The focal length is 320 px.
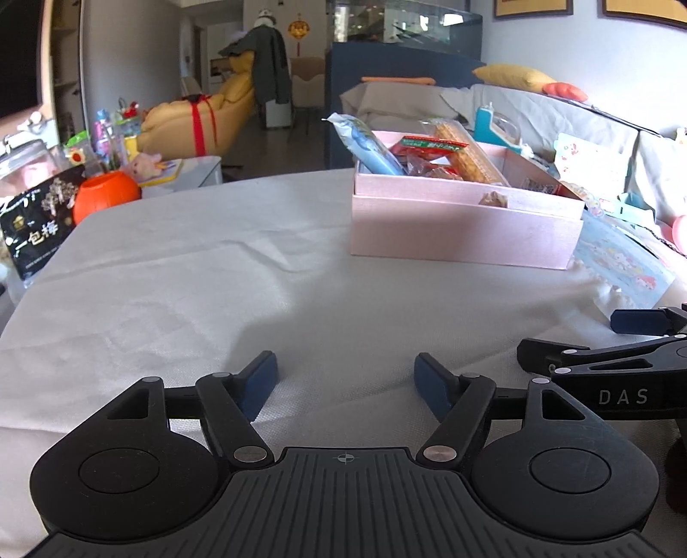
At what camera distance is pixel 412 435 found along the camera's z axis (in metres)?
0.128

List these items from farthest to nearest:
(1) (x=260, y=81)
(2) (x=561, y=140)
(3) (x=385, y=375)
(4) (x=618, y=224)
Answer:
(1) (x=260, y=81)
(2) (x=561, y=140)
(4) (x=618, y=224)
(3) (x=385, y=375)

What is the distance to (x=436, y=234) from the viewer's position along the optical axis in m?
0.231

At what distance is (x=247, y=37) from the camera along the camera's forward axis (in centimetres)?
133.1

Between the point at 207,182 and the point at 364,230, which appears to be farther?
the point at 207,182

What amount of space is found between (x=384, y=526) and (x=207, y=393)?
2.52 inches

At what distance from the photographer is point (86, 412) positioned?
0.388 feet

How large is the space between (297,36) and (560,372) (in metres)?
5.454

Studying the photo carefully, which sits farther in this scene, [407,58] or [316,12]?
[316,12]

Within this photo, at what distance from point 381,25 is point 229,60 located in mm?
969

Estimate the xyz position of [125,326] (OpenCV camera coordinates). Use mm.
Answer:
(-145, 29, 175)

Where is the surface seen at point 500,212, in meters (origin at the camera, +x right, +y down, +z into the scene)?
(0.115, -0.052, 0.214)

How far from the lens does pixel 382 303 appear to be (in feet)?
0.662

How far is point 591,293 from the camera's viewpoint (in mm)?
208

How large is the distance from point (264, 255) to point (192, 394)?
0.173 m

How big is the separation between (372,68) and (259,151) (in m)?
1.479

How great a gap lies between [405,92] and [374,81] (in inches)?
7.01

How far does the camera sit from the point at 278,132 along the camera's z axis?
337.8cm

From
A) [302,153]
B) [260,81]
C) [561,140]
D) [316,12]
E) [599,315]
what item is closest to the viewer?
[599,315]

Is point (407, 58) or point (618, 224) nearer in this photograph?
point (618, 224)

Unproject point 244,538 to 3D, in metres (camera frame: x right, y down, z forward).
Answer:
(-0.016, 0.040, 0.036)

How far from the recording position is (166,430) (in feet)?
0.199

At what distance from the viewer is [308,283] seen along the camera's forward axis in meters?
0.219
